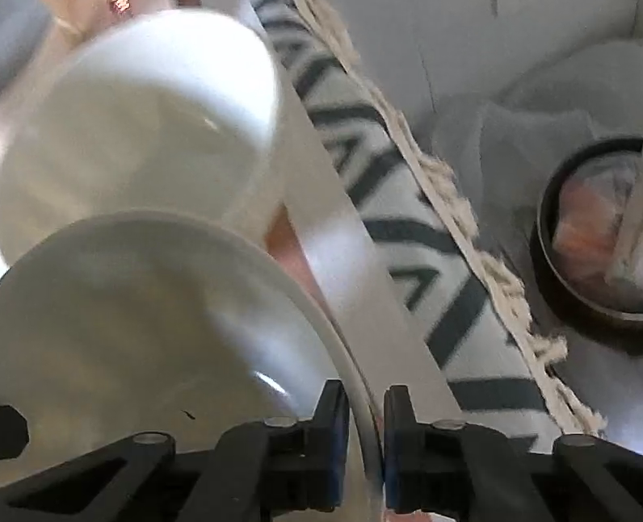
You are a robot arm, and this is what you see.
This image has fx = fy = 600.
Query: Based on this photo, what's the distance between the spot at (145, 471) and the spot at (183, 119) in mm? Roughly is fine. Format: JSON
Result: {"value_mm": 270}
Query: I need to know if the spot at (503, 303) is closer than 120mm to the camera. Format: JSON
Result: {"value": false}
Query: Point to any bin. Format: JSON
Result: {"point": [589, 300]}
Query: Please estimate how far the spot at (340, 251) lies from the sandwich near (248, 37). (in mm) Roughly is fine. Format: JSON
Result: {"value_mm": null}
